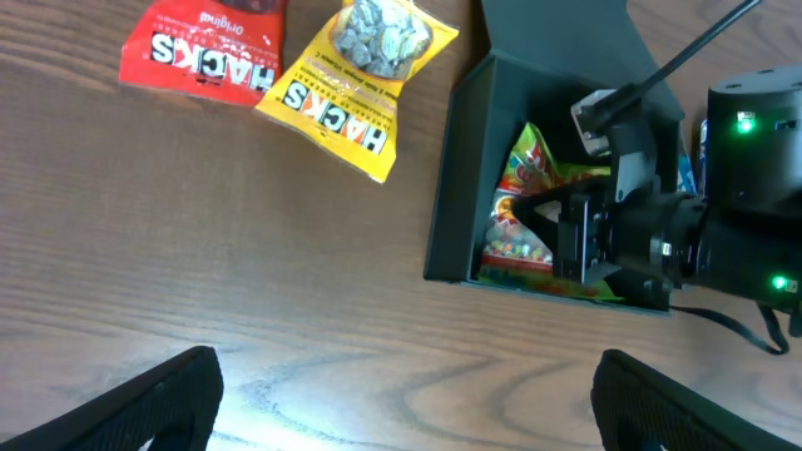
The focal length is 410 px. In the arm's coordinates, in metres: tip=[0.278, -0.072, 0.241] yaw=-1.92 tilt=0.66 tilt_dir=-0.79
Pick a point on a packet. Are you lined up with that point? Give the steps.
Packet: at (202, 49)
Spot straight below the gripper: (305, 305)
Gap right in the picture ≈ -0.087 m
Gap up in the picture ≈ 0.192 m
Picture right, in the arm's axes = (cos(yaw), sin(yaw)) = (cos(-1.92), sin(-1.92)) = (-0.342, -0.940)
Picture up, in the arm's axes = (-sin(yaw), cos(yaw)) = (0.940, -0.342)
Move = gap right × picture right + gap up × picture up = -0.087 × (-0.342, -0.940) + 0.192 × (0.940, -0.342) = (0.210, 0.016) m
New position = tip + move = (0.278, -0.072) + (0.210, 0.016) = (0.488, -0.056) m
Distance to move = √(0.210² + 0.016²) = 0.211 m
Lined up (within 0.02 m)? 0.211 ≥ 0.02, so no
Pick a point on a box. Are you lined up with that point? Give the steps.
Box: at (569, 50)
Spot straight below the gripper: (305, 305)
Gap right in the picture ≈ 0.211 m
Gap up in the picture ≈ 0.222 m
Picture right, in the arm's axes = (cos(yaw), sin(yaw)) = (cos(-1.92), sin(-1.92)) = (-0.342, -0.940)
Picture up, in the arm's axes = (-sin(yaw), cos(yaw)) = (0.940, -0.342)
Move = gap right × picture right + gap up × picture up = 0.211 × (-0.342, -0.940) + 0.222 × (0.940, -0.342) = (0.137, -0.274) m
New position = tip + move = (0.278, -0.072) + (0.137, -0.274) = (0.415, -0.346) m
Distance to move = √(0.137² + (-0.274)²) = 0.306 m
Lined up (within 0.02 m)? 0.306 ≥ 0.02, so no
